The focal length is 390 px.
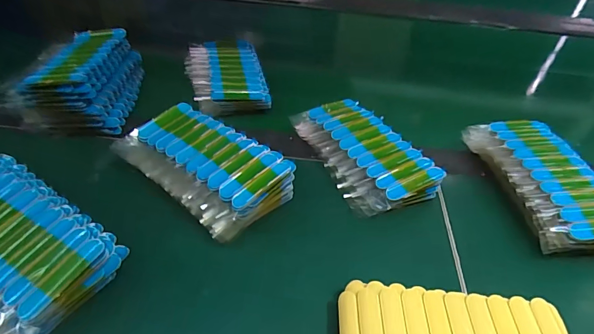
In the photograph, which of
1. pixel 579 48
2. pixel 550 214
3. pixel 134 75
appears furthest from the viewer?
pixel 579 48

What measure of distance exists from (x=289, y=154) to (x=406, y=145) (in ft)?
0.395

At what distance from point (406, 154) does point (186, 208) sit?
0.214 metres

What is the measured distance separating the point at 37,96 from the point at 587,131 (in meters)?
1.670

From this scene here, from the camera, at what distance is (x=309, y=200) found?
14.41 inches

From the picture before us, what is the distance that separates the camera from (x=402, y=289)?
0.278 m

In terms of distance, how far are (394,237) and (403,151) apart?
9.1cm

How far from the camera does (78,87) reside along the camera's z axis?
395mm

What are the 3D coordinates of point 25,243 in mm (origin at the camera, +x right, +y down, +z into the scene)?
(-190, 53, 270)

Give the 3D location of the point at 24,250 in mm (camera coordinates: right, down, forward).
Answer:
(-187, 57, 266)

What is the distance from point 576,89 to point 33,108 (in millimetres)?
1608

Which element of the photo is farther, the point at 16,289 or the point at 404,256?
the point at 404,256

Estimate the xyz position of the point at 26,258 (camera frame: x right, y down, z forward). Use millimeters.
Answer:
(-183, 62, 263)

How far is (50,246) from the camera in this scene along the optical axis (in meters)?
0.271

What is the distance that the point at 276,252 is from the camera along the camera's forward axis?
32.3 centimetres

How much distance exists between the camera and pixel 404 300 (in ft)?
0.888

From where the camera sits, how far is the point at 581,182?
348mm

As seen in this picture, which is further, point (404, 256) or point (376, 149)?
point (376, 149)

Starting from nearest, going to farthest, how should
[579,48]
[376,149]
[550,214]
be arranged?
[550,214], [376,149], [579,48]

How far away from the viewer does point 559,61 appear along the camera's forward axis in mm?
1358

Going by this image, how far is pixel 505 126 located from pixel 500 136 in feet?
0.062

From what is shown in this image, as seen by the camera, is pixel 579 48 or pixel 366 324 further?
pixel 579 48

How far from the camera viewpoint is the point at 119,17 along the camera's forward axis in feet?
2.931
